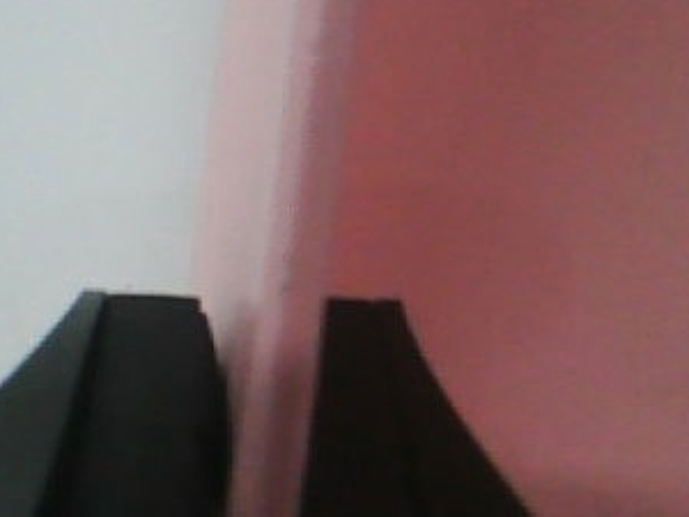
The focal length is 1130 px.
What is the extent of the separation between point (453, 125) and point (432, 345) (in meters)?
0.04

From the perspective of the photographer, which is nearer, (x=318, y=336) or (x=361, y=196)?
(x=318, y=336)

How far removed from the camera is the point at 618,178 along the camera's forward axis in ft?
0.61

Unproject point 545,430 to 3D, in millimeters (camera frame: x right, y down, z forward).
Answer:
(33, 28, 200)

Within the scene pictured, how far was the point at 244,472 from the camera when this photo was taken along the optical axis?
9.9 cm

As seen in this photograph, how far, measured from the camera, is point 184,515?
0.285 feet

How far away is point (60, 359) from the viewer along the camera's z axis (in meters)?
0.10

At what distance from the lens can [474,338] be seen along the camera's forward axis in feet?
0.64

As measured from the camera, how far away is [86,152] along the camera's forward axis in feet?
0.61

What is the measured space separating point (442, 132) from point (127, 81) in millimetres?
52

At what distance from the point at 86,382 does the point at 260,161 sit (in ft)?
0.24

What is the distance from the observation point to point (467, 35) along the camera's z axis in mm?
178

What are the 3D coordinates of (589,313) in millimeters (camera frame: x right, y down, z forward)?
(39, 9, 193)

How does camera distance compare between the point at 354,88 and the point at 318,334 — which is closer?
the point at 318,334

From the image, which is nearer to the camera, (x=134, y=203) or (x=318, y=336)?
(x=318, y=336)

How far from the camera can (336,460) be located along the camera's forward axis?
0.300ft

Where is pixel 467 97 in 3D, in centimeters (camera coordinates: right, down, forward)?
(1.9, -2.5, 18.1)

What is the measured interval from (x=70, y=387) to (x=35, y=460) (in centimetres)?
1.3

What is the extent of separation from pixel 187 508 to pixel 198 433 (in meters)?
0.01

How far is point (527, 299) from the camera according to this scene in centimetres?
19.2

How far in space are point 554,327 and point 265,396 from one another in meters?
0.10
